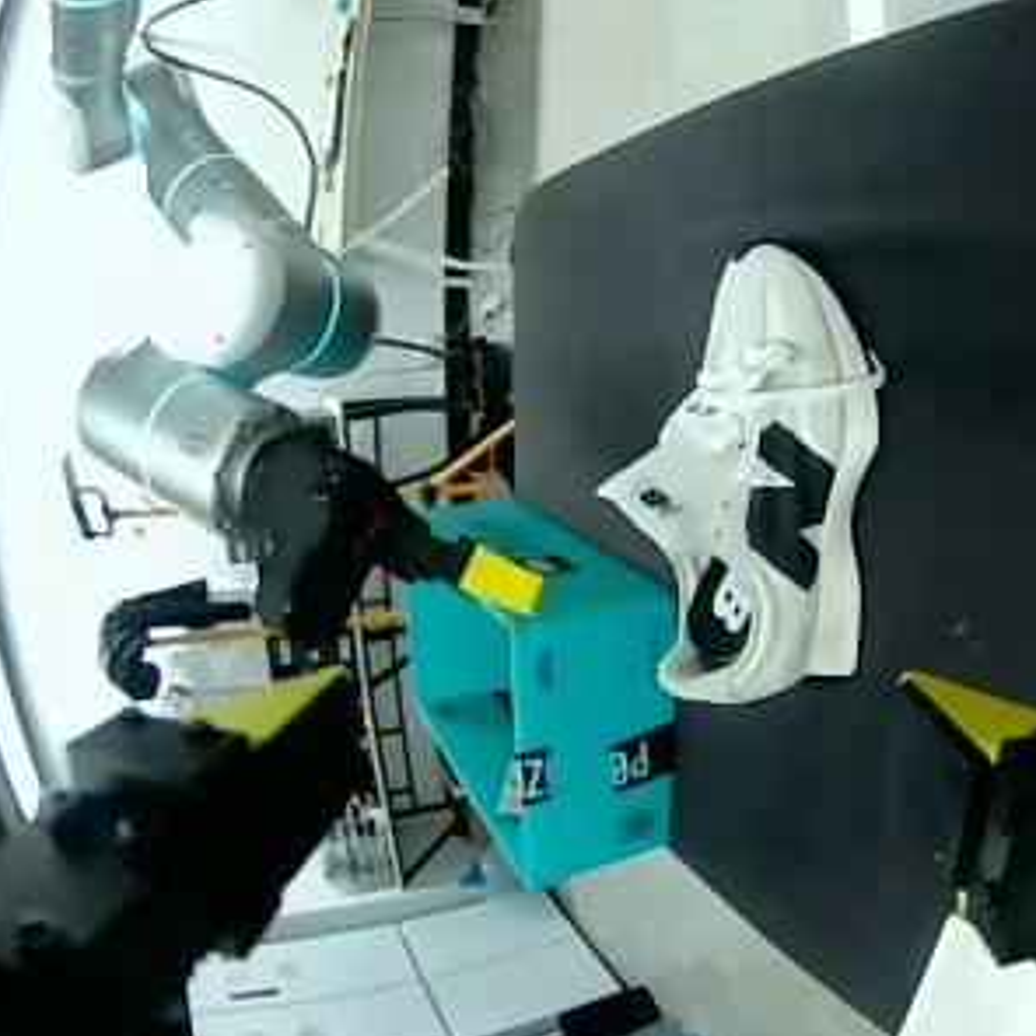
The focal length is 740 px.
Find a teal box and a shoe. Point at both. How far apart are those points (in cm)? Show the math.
Teal box: pixel (547, 708), depth ≈ 58.2 cm
Shoe: pixel (743, 495), depth ≈ 41.4 cm
Difference across the image ≈ 23.4 cm
Depth difference = 58.2 - 41.4 = 16.8 cm
Total distance = √(difference across the image² + depth difference²) = √(23.4² + 16.8²) = 28.8 cm
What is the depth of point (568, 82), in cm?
247.2
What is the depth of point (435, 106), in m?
3.243
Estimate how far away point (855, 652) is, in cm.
44.7
